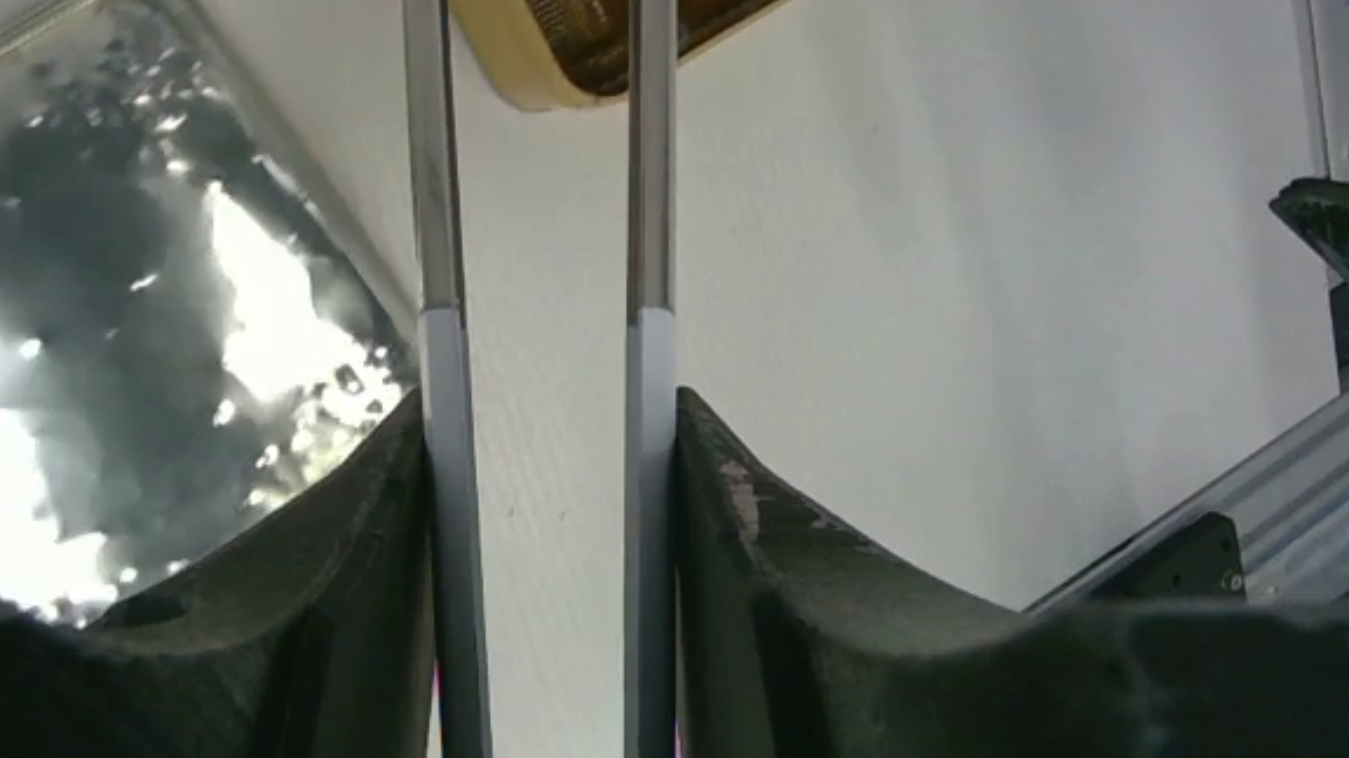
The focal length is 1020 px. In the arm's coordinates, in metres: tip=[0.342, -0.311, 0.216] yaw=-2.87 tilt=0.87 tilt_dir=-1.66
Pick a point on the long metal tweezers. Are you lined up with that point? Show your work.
Long metal tweezers: at (465, 594)
Where the gripper would land, going straight down: (323, 288)
Gap right in the image ≈ -0.020 m (as if seen from straight overhead; perspective puts the point's pixel right of the landing spot)
Gap up in the image ≈ -0.017 m
Image right, in the arm's axes = (cos(yaw), sin(yaw)) = (cos(-2.87), sin(-2.87)) = (-0.963, -0.268)
Image up, in the arm's axes = (-sin(yaw), cos(yaw)) = (0.268, -0.963)
Move = gap right · image right + gap up · image up = -0.020 · (-0.963, -0.268) + (-0.017) · (0.268, -0.963) = (0.015, 0.022) m
Target = tip + move = (0.342, -0.311) + (0.015, 0.022) = (0.357, -0.289) m
Distance to move = √(0.015² + 0.022²) = 0.027 m
Lined up (within 0.02 m)? 0.027 ≥ 0.02, so no
